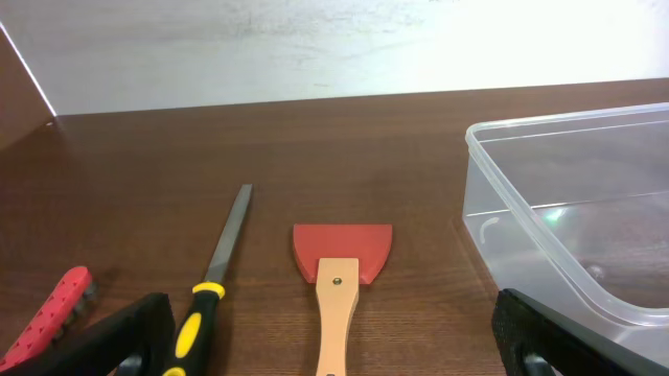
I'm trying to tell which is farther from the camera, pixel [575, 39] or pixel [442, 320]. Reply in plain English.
Checking pixel [575, 39] against pixel [442, 320], the farther from the camera turns out to be pixel [575, 39].
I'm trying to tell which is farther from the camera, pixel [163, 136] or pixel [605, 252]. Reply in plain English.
Checking pixel [163, 136] against pixel [605, 252], the farther from the camera turns out to be pixel [163, 136].
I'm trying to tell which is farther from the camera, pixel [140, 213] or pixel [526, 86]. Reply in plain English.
Checking pixel [140, 213] against pixel [526, 86], the farther from the camera turns out to be pixel [526, 86].
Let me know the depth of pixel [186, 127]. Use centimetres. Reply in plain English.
The distance from the camera to pixel [186, 127] is 56.3 cm.
